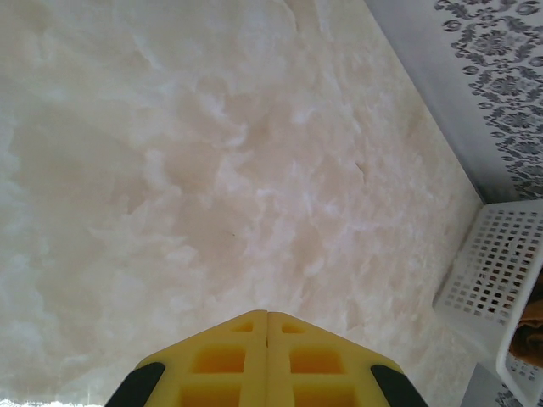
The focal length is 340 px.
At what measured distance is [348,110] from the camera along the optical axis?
297 mm

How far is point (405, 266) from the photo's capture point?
0.42 metres

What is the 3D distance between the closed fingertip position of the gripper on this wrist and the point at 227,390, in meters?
0.04

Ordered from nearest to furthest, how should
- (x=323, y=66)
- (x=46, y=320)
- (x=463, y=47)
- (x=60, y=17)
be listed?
(x=60, y=17)
(x=46, y=320)
(x=323, y=66)
(x=463, y=47)

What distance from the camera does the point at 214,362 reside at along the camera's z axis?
0.07 m

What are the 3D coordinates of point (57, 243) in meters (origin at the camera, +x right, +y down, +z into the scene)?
(-0.113, 0.020, 0.179)

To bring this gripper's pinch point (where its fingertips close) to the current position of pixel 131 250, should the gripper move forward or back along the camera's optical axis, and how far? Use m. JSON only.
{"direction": "forward", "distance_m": 0.111}

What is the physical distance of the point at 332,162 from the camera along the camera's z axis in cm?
29.8

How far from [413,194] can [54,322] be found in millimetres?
369

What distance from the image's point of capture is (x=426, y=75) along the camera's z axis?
1.153 feet

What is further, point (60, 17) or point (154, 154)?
point (154, 154)

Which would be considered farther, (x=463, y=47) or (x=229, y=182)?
(x=463, y=47)

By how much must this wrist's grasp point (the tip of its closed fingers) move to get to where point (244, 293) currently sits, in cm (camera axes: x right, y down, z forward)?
(-1.8, 3.5, 17.2)

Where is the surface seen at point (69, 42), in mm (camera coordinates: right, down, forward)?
(-98, -82, 165)

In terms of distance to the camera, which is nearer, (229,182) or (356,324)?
(229,182)

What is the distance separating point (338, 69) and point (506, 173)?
35.5 cm

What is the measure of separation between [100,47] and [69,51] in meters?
0.01

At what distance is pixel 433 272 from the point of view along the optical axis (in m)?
0.47

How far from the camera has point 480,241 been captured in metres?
0.48

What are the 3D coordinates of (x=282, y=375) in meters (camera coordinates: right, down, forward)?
(0.003, 0.031, 0.062)

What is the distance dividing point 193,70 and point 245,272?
0.492ft

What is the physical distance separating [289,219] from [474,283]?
331 mm

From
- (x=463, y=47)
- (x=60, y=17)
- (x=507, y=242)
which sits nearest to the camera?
(x=60, y=17)

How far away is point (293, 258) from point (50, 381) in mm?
189

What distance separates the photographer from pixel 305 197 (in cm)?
28.6

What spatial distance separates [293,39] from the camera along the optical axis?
247mm

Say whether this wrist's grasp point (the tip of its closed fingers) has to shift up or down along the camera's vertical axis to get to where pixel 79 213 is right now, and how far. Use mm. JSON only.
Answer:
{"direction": "up", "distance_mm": 30}
